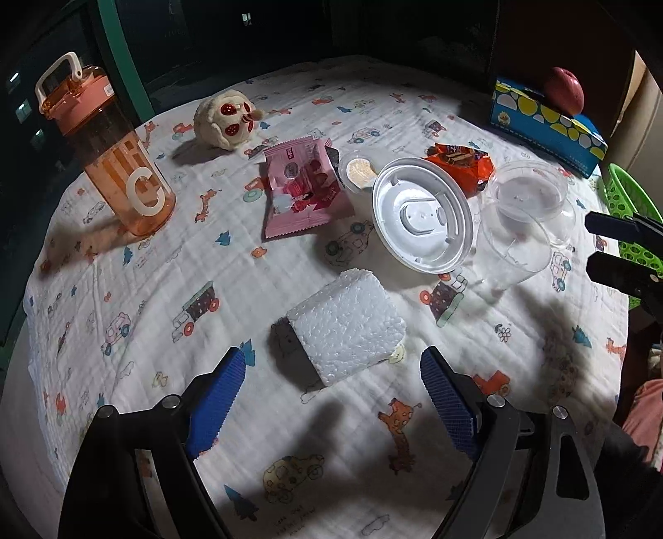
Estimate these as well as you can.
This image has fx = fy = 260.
[request] Taking image rows numbered from the bottom, is the row of the white foam block at (348, 326) minus the row of the white lid at (422, 217) positive or negative?
[reply] negative
[request] Starting at the orange snack wrapper at (470, 167) in the picture, which direction, left or right, leads horizontally to the pink wrapper at (309, 197)?
[reply] left
[request] From the camera's view, can you rule out the orange snack wrapper at (470, 167) being to the right of the pink wrapper at (309, 197)?
[reply] no
[request] If this were one lens of a stereo pair, which would show the larger disparity between left and right images: the pink wrapper at (309, 197) or the white foam block at (348, 326)?
[reply] the white foam block
